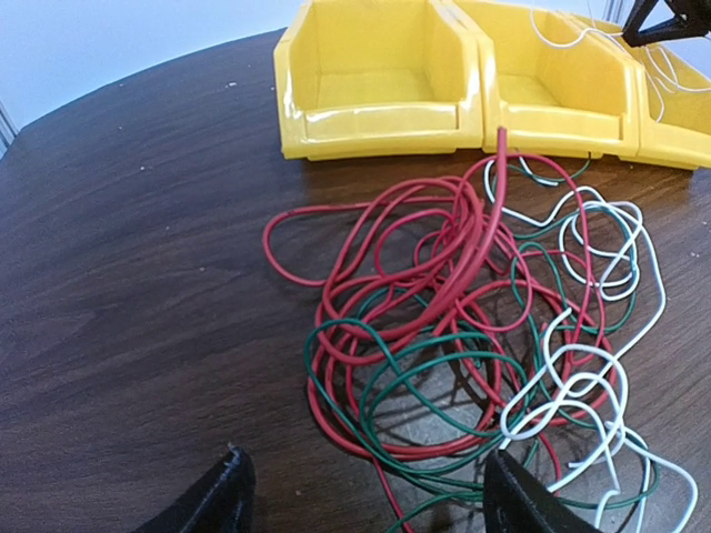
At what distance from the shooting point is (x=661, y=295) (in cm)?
17.0

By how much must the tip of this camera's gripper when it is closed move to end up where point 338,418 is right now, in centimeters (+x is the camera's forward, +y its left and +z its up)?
(4.8, 1.1, -0.3)

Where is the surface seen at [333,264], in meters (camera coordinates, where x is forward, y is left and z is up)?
(0.194, 0.016, 0.007)

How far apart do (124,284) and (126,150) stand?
0.169 metres

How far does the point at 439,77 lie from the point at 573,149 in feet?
0.389

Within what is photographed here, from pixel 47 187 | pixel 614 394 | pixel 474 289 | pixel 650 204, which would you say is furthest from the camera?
pixel 47 187

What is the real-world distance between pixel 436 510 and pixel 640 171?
0.287 metres

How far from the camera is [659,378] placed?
0.144 m

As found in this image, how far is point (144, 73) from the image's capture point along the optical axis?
0.406m

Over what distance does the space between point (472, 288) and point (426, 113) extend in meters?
0.106

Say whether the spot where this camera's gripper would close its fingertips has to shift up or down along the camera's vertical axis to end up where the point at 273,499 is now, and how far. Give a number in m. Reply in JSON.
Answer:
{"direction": "down", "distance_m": 0.035}

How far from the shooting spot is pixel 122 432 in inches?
5.59

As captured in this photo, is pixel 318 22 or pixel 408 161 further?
pixel 318 22

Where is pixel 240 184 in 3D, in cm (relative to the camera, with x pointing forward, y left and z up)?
(23.7, 8.3, 6.2)

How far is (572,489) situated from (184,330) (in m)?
0.194

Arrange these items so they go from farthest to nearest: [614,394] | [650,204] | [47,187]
[47,187] → [650,204] → [614,394]

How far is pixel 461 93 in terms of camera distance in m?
0.204

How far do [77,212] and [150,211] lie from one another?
8.2 centimetres

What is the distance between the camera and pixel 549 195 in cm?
22.0

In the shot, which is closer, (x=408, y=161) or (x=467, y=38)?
(x=467, y=38)

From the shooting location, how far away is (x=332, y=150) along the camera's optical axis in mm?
211

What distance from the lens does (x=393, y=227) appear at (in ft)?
0.668

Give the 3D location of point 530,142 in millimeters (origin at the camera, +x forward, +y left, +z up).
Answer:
(207, -103, 84)

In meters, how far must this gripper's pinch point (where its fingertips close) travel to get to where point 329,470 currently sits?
0.050

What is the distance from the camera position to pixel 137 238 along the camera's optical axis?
21.5cm

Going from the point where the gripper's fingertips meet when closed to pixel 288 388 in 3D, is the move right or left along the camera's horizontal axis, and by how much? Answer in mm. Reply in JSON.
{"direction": "left", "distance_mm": 34}
